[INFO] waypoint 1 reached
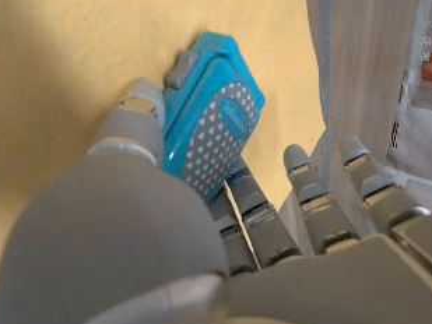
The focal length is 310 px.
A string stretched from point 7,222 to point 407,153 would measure 0.695 m.
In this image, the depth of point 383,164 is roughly 0.655 m.
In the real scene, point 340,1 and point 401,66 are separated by 0.290 m, point to point.
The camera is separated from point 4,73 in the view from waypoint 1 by 0.107 m.
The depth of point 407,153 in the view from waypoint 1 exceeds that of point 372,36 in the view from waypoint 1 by 0.277 m.
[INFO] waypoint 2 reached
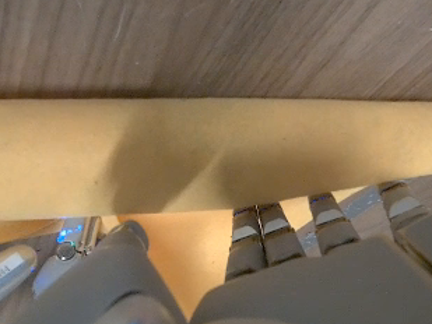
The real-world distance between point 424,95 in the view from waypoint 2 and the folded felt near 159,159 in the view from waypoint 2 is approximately 0.118 m.
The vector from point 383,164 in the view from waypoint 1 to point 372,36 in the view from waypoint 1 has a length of 0.377 m.
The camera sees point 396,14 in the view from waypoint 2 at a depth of 0.114 m.
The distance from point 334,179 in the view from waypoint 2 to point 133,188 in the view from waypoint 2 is 0.073 m.
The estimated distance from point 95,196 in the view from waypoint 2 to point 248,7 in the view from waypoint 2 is 0.078 m.
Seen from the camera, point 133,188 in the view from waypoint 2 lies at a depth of 0.102 m.
